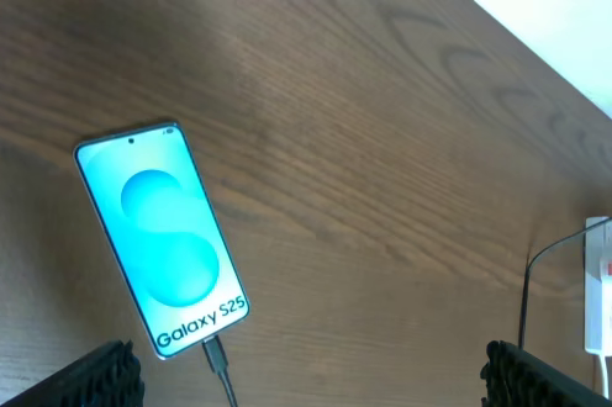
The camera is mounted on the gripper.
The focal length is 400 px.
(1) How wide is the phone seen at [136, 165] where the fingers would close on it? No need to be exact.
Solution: around 7 centimetres
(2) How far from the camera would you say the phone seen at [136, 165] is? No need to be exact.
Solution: around 26 centimetres
